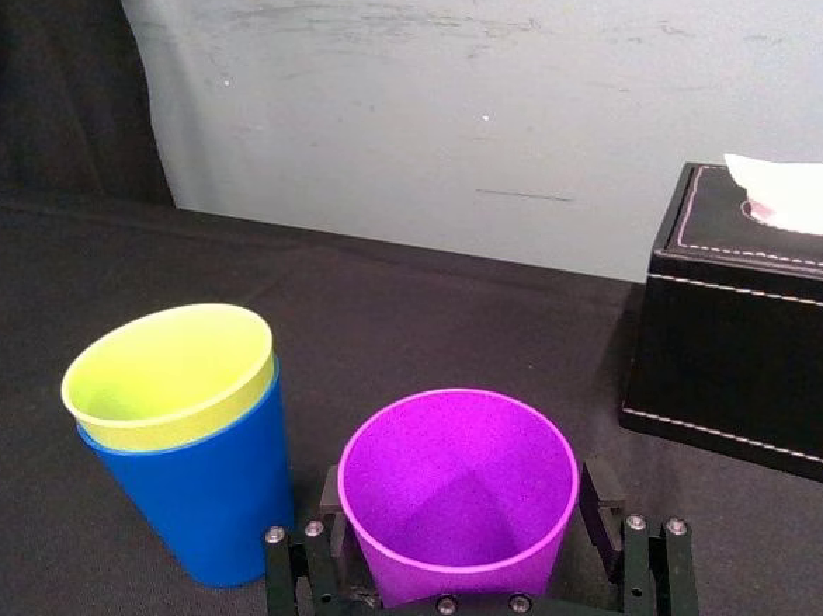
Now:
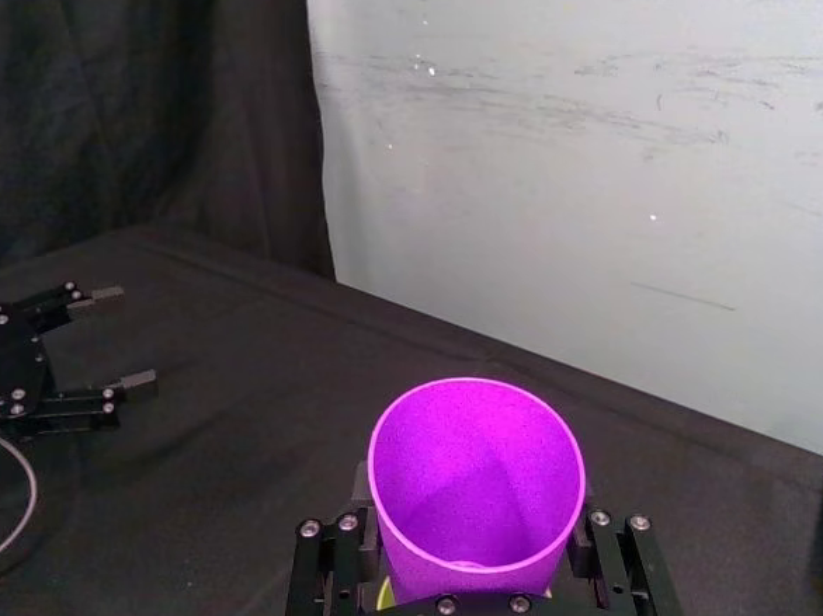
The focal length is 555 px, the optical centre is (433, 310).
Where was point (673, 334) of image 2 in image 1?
[522, 236]
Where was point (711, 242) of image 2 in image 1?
[540, 134]
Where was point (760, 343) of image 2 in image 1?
[598, 230]
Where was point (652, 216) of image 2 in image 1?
[484, 117]
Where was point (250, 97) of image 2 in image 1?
[55, 30]
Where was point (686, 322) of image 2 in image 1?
[531, 221]
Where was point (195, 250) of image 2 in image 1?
[4, 196]
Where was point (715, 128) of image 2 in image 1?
[526, 16]
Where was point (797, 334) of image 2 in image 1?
[627, 215]
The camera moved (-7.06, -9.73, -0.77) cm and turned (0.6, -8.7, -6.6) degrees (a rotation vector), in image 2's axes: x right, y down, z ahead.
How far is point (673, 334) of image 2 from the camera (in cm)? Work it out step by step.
Same point in image 1: (522, 236)
Lens distortion: small
Without the rotation = (522, 236) rotated by (-0.6, 8.7, 6.6) degrees = (619, 255)
Parallax in y = 255 - 334 = -79 px
Pixels from centre = 255 - 310 = -55 px
Depth = (focal length · move down - pixels from centre · move ahead) / parallax = (555 · (-9.73) - (-55) · (-0.77)) / (-79) = (-5400.15 - 42.35) / (-79) = -5442.5 / (-79) = 68.9 cm
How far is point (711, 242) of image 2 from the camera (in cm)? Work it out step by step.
Same point in image 1: (540, 134)
Lens distortion: small
Without the rotation = (540, 134) rotated by (-0.6, 8.7, 6.6) degrees = (651, 152)
Parallax in y = 152 - 242 = -90 px
Pixels from centre = 152 - 310 = -158 px
Depth = (focal length · move down - pixels from centre · move ahead) / parallax = (555 · (-9.73) - (-158) · (-0.77)) / (-90) = (-5400.15 - 121.66) / (-90) = -5521.81 / (-90) = 61.4 cm
